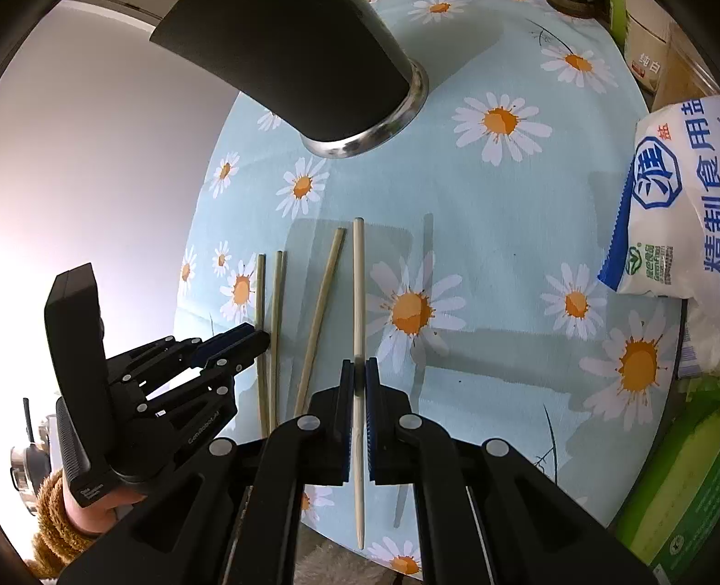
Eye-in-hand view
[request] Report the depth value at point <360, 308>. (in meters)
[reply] 0.132
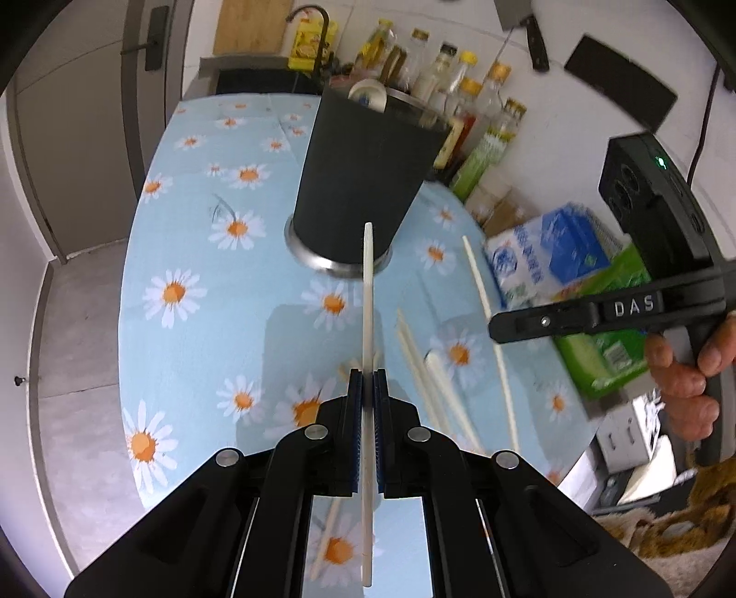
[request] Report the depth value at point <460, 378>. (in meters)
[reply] 0.256
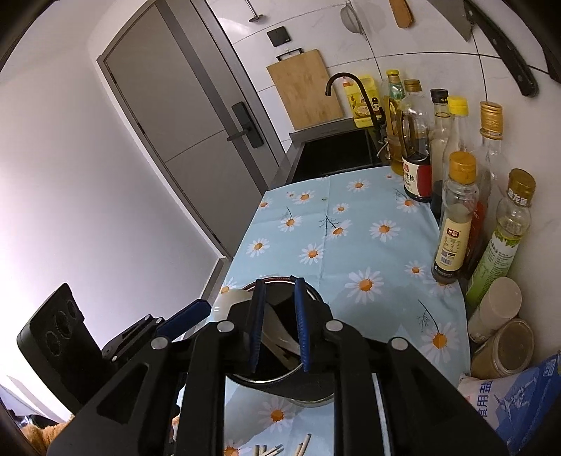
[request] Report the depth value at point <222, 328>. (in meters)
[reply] 0.077
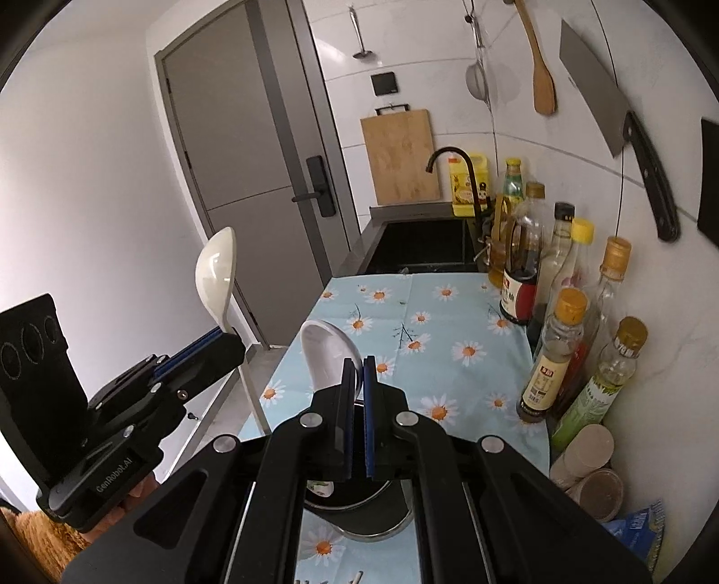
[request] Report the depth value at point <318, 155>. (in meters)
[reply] 1.044
